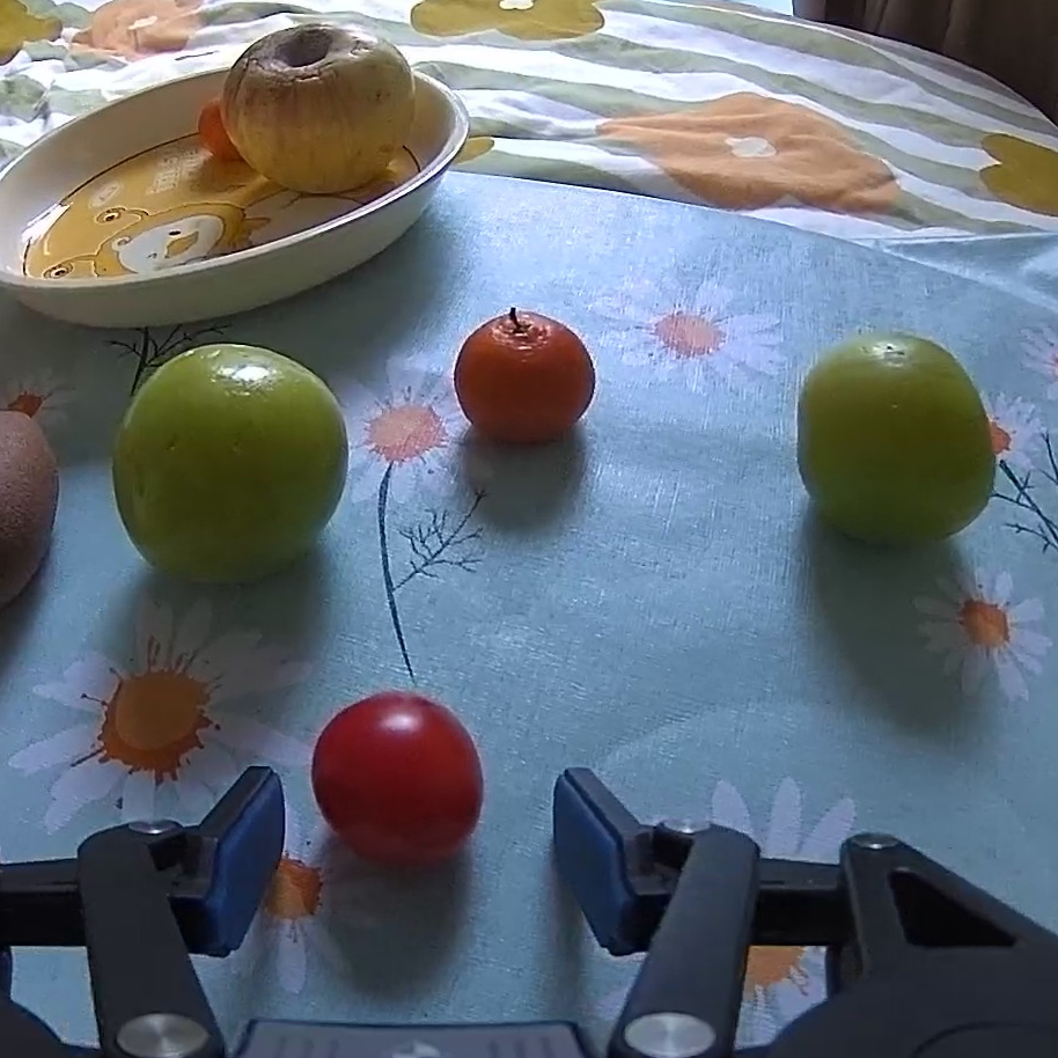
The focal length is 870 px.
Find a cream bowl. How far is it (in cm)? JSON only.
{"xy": [31, 186], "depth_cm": 32.0}
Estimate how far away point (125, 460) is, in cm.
18.8
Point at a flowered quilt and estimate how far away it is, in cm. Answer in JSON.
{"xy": [713, 102], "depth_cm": 75.6}
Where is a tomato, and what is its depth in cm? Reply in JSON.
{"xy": [398, 781], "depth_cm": 14.7}
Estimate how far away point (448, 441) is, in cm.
23.1
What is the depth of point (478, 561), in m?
0.21
